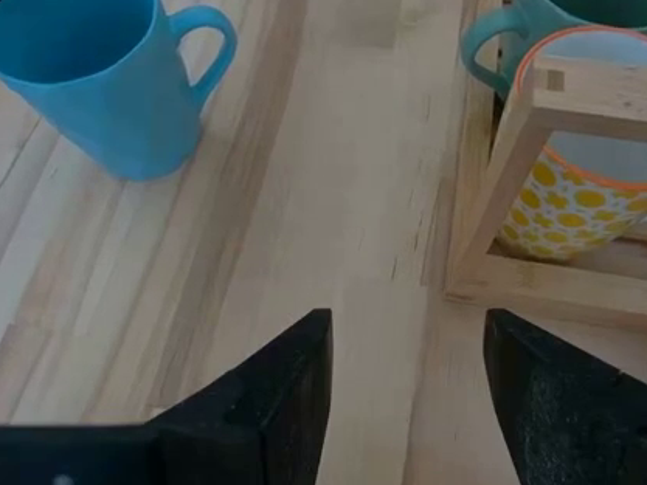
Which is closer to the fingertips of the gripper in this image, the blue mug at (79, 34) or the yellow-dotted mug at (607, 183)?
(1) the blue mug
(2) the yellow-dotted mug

2

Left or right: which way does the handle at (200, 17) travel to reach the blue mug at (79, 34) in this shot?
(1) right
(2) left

2

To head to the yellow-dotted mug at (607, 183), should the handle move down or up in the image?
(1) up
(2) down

2

